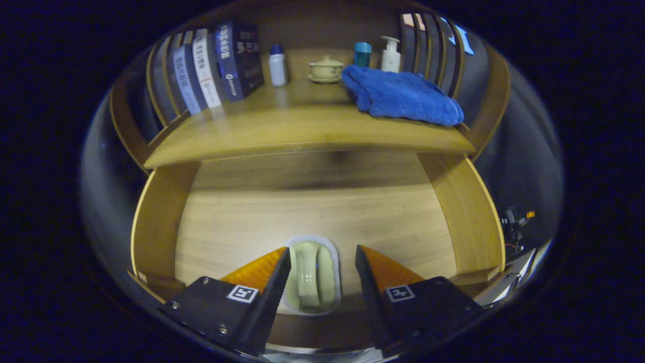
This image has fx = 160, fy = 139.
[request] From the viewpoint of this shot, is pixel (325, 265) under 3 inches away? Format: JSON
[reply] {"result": false}
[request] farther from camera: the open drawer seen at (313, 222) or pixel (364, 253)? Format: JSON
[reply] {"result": "open drawer seen at (313, 222)"}
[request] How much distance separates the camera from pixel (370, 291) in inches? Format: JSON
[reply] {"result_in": 3.1}
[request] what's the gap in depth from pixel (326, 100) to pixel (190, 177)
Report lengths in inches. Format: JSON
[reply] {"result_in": 1.5}
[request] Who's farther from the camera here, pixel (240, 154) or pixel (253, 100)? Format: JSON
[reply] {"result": "pixel (253, 100)"}
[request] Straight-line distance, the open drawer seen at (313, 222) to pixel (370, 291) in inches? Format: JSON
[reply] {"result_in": 6.7}
